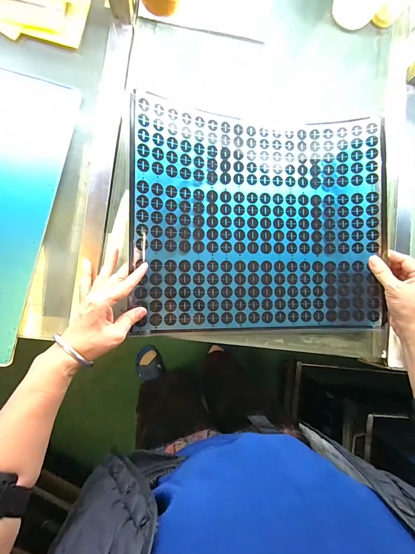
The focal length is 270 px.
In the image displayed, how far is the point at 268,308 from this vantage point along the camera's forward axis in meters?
0.425

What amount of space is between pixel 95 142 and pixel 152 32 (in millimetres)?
205

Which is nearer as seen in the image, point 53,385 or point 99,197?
point 53,385

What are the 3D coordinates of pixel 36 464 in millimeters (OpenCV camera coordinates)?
(-174, 190, 276)

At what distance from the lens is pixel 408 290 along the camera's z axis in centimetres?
38.0

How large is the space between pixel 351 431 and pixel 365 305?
471 mm

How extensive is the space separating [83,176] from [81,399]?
1.062 m

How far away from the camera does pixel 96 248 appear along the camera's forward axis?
392mm

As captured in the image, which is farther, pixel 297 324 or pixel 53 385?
pixel 297 324

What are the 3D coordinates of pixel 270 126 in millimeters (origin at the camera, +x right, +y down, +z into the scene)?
(104, -248, 446)

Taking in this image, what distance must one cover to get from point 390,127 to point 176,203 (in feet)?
1.351

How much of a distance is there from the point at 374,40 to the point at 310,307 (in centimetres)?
49.8

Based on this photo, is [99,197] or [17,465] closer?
[17,465]

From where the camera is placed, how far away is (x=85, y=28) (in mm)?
413

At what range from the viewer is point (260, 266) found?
1.400 feet

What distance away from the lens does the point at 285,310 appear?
0.430m

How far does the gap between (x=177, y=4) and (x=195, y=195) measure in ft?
0.998

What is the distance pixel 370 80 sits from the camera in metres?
0.489

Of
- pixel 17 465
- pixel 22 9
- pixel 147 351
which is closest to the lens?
pixel 17 465

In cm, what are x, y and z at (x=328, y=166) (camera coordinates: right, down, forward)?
(20.1, -18.3, 44.9)

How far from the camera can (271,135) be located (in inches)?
17.48

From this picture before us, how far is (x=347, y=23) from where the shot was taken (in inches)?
18.78

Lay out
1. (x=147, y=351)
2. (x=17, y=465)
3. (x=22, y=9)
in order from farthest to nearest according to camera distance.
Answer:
(x=147, y=351)
(x=22, y=9)
(x=17, y=465)
